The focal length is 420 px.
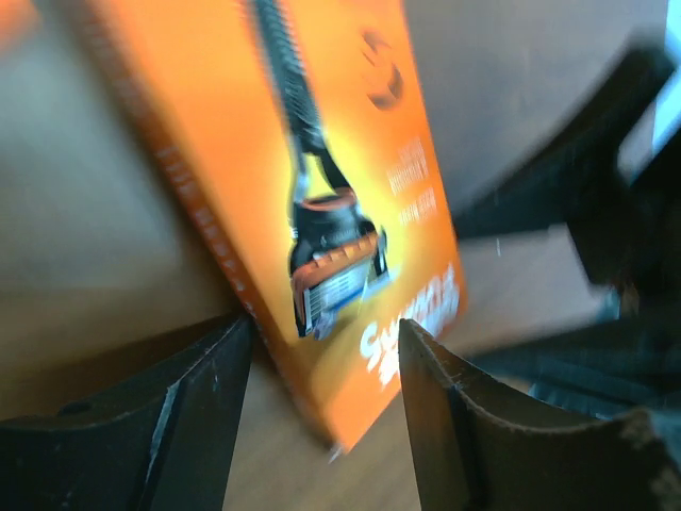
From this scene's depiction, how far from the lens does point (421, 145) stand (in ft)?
0.56

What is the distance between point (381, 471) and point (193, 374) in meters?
0.18

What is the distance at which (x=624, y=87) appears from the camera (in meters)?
0.15

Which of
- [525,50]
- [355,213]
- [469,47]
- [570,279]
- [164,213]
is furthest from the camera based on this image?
[570,279]

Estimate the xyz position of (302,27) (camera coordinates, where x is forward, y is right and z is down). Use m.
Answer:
(0.121, -0.013, -0.068)

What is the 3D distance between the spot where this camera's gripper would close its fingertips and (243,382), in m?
0.03

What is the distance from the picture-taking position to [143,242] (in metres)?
0.12

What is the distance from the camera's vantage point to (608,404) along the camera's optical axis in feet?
0.54

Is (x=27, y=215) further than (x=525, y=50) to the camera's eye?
No

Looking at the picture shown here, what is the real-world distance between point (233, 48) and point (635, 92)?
0.465ft

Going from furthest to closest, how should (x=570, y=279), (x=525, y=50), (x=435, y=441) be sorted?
(x=570, y=279) → (x=525, y=50) → (x=435, y=441)

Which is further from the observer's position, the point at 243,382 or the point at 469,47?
the point at 469,47

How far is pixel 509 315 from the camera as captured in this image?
0.32 metres

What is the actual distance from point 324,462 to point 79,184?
15.8 cm

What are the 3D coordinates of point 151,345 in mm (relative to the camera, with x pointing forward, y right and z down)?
(131, -62, 27)

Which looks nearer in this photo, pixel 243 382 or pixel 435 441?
pixel 435 441

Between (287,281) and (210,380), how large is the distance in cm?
4.2

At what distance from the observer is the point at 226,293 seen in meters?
0.15

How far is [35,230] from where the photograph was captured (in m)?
0.11

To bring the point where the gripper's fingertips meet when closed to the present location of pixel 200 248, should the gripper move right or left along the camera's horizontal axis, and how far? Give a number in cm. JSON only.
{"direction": "left", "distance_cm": 4.1}

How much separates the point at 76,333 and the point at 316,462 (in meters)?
0.12

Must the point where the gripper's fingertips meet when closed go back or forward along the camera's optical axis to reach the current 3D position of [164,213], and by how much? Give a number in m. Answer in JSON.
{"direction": "back", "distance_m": 0.021}

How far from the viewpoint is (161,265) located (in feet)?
0.42

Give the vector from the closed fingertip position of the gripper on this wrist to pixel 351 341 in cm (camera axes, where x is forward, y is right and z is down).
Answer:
(1.2, 1.0, 0.7)

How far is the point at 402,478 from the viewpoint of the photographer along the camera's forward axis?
248 millimetres

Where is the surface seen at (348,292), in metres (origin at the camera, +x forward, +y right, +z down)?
(0.154, 0.000, 0.012)

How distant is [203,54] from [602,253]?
0.612 ft
